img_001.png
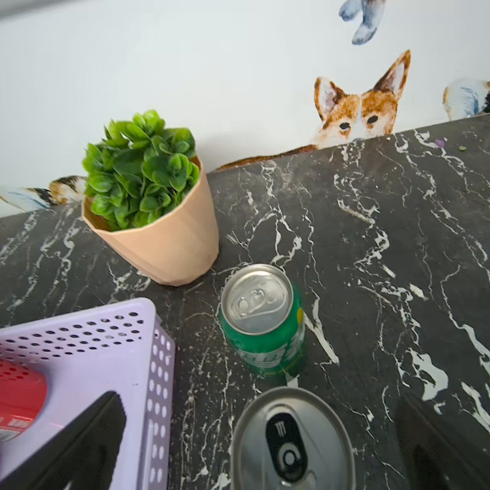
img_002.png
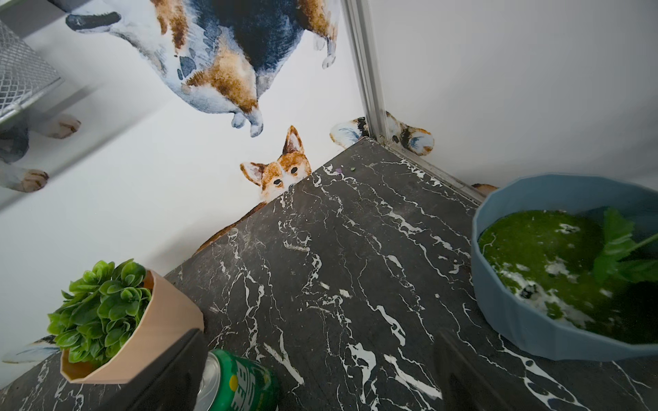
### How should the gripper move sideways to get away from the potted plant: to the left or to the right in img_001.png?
right

